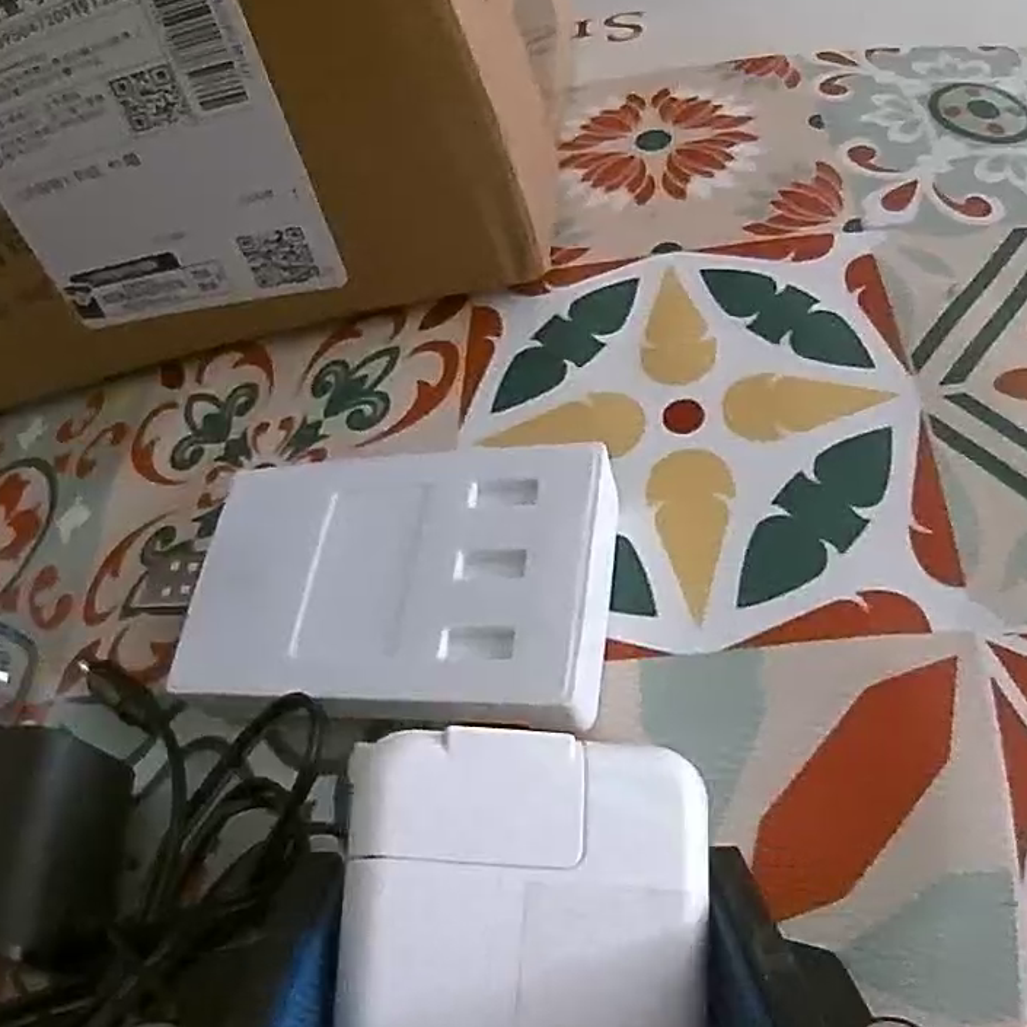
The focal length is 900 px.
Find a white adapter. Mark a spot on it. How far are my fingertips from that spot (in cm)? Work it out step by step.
Where the fingertips would meet: at (525, 892), depth: about 12.9 cm
White adapter: at (525, 879), depth: about 10.3 cm
Ahead = object depth - fingertip depth = 10.3 - 12.9 = -2.6 cm
Right of the fingertips: about 0.0 cm
Down from the fingertips: about -0.9 cm
Distance = sqrt(ahead^2 + right^2 + down^2) = sqrt((-2.6)^2 + 0.0^2 + (-0.9)^2) = 2.8 cm
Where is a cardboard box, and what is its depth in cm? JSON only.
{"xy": [15, 143], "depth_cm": 14.8}
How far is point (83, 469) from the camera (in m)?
0.22
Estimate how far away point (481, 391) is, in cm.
18.5
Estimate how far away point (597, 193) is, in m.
0.21
